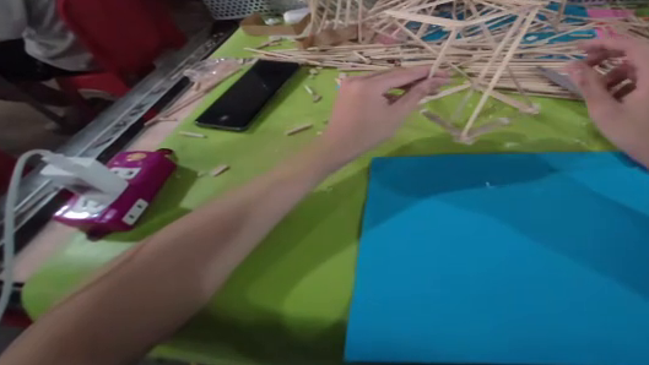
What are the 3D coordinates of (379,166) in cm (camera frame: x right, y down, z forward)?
(5.6, -2.1, 41.1)

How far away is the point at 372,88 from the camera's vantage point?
318 mm

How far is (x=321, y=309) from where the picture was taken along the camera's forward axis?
34.5 cm

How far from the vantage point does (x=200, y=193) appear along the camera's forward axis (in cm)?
45.3

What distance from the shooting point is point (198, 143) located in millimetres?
502

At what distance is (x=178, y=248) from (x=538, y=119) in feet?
1.20

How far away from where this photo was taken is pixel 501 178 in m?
0.37

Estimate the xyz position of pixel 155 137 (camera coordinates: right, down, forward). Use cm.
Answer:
(-20.6, -7.8, 52.7)

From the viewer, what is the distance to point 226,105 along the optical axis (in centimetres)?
97.3

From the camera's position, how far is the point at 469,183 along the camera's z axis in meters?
0.37

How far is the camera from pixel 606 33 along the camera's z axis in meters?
0.45

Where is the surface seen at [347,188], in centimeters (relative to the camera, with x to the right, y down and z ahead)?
(2.3, 0.8, 40.4)

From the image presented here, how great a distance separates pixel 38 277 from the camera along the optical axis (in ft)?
1.44

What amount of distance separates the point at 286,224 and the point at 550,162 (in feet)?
0.87
